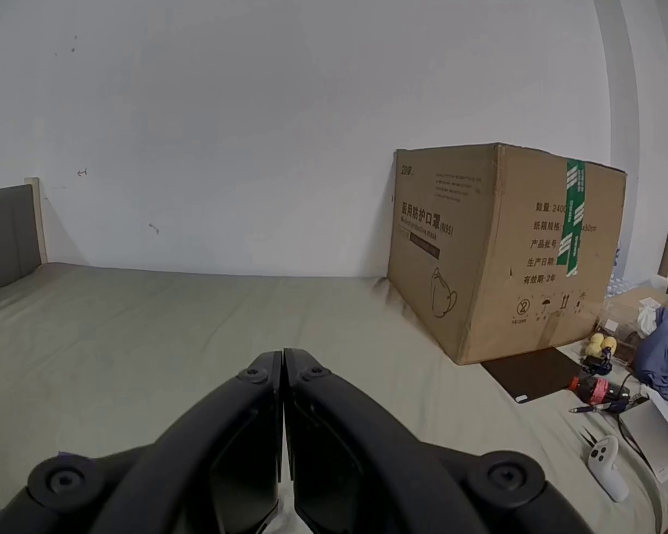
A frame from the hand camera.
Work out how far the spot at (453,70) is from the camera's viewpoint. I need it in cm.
102.7 cm
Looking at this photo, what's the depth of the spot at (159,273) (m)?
1.052 m
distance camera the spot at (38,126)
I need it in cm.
80.3 cm
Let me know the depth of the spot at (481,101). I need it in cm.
108.7 cm
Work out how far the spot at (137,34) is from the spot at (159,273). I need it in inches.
38.0 in
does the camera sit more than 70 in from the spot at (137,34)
No
